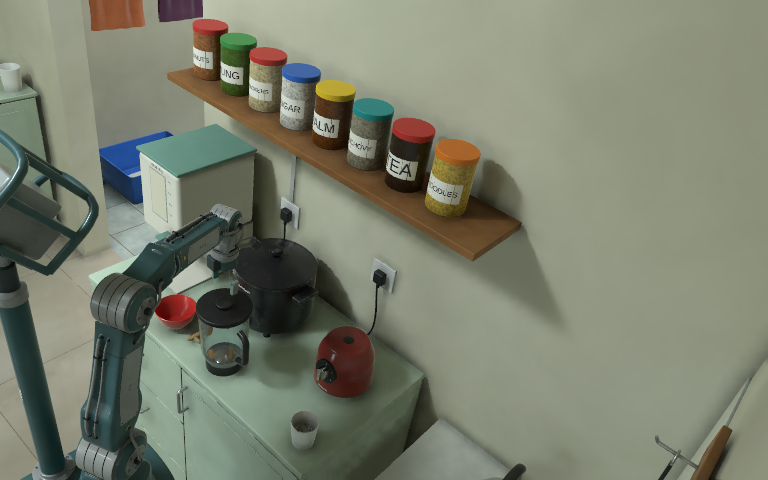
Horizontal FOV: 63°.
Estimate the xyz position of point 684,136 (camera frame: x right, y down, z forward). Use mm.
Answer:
(550, -190, 1159)

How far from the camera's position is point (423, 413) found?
1956 mm

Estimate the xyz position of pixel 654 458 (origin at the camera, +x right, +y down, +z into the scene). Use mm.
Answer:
(623, 503, 1457)

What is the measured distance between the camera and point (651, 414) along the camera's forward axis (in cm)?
141.9

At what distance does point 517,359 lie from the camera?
5.322ft

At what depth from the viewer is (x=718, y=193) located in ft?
3.792

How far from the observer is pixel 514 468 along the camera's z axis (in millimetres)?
1530

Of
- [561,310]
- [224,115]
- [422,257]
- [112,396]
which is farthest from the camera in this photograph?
[224,115]

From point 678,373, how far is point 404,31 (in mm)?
973

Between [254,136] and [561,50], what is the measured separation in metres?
1.076

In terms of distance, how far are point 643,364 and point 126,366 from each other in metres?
1.083

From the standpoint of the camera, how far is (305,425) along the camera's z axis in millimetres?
1625

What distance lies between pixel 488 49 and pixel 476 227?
385 mm

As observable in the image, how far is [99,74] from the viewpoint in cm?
373.3

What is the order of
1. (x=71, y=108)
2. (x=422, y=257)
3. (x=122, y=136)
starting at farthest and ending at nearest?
1. (x=122, y=136)
2. (x=71, y=108)
3. (x=422, y=257)

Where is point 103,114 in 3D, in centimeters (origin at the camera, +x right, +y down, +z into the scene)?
(-171.8, -76.9, 387.7)

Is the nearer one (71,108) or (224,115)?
(224,115)

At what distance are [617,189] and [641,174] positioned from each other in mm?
59

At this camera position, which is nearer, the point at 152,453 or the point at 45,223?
the point at 45,223

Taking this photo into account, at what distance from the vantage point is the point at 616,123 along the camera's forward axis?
4.044 ft

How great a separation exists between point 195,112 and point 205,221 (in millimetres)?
3223

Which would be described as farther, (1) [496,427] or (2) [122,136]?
(2) [122,136]

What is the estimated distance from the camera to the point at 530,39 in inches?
50.64
